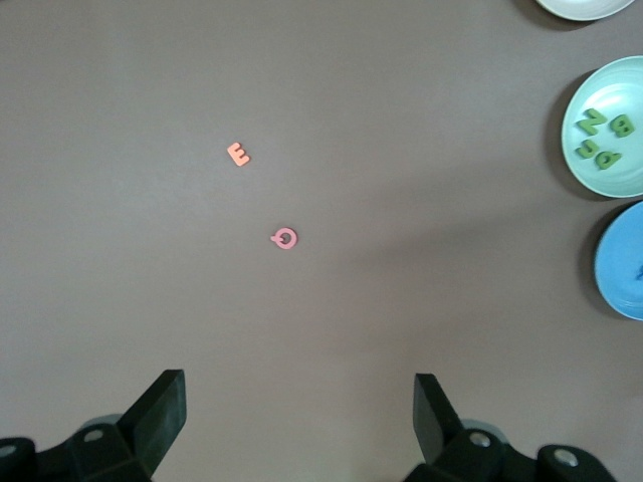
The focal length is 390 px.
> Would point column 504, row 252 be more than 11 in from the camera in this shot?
yep
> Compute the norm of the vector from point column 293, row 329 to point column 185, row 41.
~18.2 in
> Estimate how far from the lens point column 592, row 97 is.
~22.4 in
